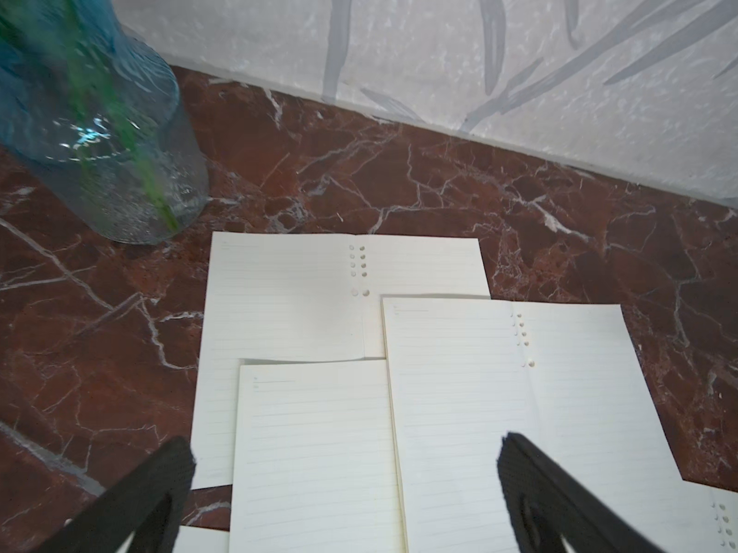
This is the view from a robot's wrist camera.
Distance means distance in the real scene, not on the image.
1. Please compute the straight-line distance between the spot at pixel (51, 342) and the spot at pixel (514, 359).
42.6 cm
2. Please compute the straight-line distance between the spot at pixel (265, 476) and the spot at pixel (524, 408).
24.9 cm
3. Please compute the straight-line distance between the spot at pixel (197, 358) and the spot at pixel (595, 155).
60.1 cm
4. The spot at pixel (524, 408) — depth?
32.0 cm
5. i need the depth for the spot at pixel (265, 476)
24.3 cm
